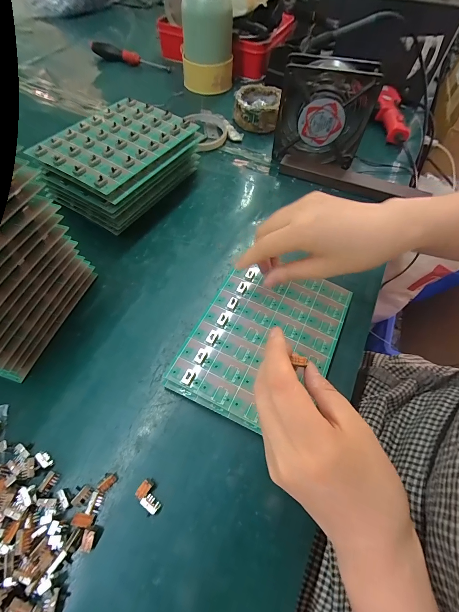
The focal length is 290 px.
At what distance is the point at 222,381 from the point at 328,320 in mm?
122

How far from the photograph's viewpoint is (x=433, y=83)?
59.0 cm

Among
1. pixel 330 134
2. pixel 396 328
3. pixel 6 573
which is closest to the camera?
pixel 6 573

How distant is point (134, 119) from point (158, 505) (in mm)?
421

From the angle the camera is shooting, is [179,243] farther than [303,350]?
Yes

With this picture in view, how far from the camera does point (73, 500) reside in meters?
0.203

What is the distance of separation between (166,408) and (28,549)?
0.387 ft

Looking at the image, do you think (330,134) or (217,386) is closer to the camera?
(217,386)

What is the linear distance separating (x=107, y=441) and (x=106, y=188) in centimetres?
24.3

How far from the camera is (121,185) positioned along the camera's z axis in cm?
31.0

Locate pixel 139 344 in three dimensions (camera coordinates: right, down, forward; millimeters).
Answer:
(-87, 37, 276)

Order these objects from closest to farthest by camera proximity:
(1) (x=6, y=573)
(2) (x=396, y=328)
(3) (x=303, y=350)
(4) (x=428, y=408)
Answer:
(1) (x=6, y=573) → (3) (x=303, y=350) → (4) (x=428, y=408) → (2) (x=396, y=328)

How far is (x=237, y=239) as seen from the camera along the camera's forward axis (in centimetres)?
35.5

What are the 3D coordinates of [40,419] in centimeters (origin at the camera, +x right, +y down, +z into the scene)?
(-15.4, 9.3, 23.5)

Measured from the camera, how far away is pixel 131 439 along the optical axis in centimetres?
23.2

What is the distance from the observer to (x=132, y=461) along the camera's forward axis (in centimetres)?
22.3

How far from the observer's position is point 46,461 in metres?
0.216

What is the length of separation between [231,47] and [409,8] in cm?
28.8

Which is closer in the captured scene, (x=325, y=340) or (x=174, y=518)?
(x=174, y=518)

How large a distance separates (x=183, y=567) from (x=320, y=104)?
0.495 meters

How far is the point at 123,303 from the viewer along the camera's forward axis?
0.298 meters

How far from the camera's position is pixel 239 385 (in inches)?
9.61

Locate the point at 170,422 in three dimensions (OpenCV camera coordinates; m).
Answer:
(-0.049, 0.096, 0.238)
